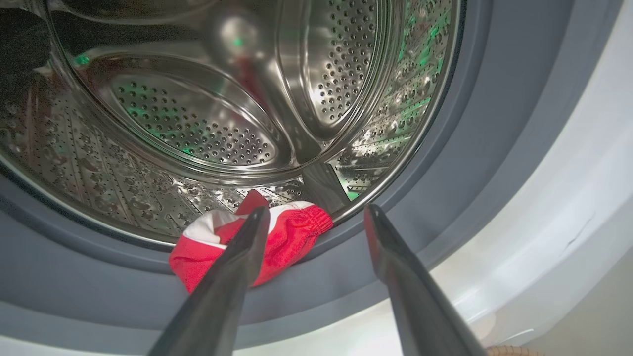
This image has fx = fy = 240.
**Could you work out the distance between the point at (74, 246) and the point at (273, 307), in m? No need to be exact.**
Approximately 0.17 meters.

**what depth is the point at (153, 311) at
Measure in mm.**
About 172 millimeters from the camera.

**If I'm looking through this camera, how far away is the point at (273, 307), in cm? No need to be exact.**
Looks like 17 centimeters.

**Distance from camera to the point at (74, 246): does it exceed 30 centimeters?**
No.

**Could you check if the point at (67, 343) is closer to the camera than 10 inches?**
Yes.

